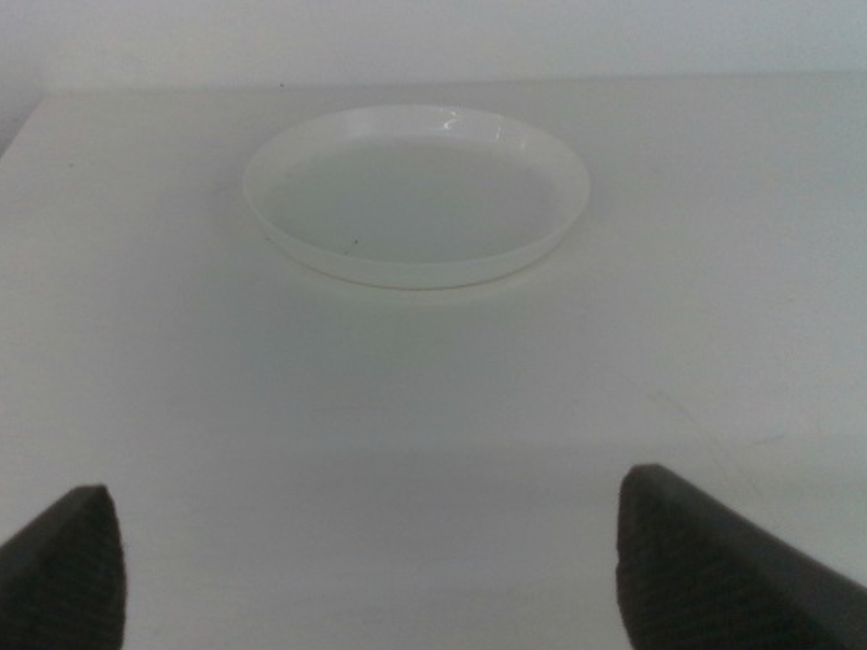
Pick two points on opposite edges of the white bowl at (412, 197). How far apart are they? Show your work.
Physical span ≈ 18.1 cm
Opposite edges: (246, 196), (587, 196)
Apparent span = 587 - 246 = 341 px
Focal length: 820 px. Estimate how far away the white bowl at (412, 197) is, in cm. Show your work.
Distance from the camera = focal length · physical span / apparent span = 820 · 18.1 / 341 = 43.5 cm
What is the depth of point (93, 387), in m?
0.336
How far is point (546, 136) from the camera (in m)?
0.482
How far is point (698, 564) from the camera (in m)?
0.095
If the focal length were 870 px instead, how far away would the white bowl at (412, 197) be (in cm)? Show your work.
Distance from the camera = focal length · physical span / apparent span = 870 · 18.1 / 341 = 46.2 cm
